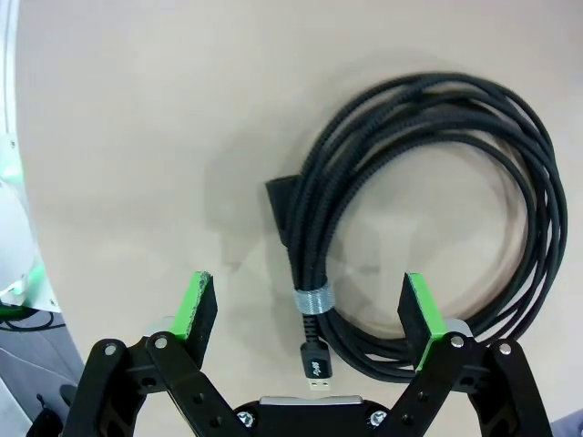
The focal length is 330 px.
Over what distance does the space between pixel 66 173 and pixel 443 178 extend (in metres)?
0.20

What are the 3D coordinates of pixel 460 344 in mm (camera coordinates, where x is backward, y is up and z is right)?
(-92, -38, 54)

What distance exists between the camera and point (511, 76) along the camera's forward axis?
12.2cm

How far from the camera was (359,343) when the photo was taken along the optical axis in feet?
0.53

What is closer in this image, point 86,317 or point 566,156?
point 566,156

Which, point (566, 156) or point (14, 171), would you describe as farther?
point (14, 171)

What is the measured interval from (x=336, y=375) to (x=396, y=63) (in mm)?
174

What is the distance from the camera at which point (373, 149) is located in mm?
131

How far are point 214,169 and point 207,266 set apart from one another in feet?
0.17

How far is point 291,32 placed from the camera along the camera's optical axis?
0.12 metres

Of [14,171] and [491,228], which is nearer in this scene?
[491,228]

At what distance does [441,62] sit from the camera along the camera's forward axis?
124mm

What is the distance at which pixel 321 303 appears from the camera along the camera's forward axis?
141 millimetres

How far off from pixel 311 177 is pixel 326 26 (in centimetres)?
6.7

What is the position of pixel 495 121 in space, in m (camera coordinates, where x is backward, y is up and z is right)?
(-0.116, 0.045, 0.086)

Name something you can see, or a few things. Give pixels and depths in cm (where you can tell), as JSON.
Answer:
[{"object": "black coiled cable", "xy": [428, 228]}, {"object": "USB plug", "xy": [314, 369], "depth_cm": 15.8}, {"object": "pale tie band", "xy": [314, 299]}]

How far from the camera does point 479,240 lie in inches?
5.98

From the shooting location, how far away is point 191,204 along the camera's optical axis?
153 millimetres
